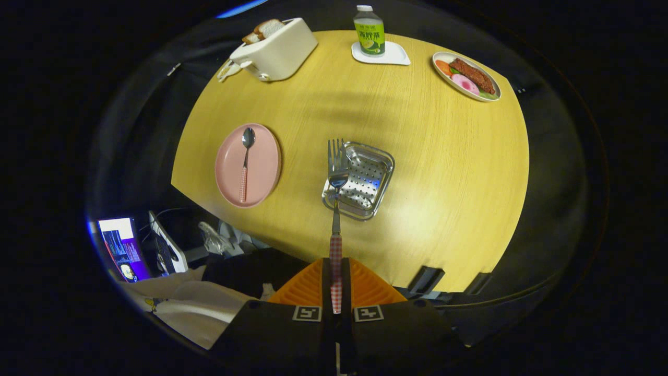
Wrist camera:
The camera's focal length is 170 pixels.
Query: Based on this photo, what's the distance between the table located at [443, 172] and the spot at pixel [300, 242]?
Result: 32.2 cm.
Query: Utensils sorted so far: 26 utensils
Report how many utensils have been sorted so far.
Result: 26 utensils
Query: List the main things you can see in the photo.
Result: There is a toaster with bread, a bottle with a green label, a plate of food, a pink plate with a spoon, a metal tray with holes, and a fork held in a gripper.
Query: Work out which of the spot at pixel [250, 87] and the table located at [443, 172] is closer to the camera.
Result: The table located at [443, 172].
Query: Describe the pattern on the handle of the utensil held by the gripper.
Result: The handle has a red and white checkered pattern.
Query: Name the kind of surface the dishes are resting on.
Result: A light wood-look table
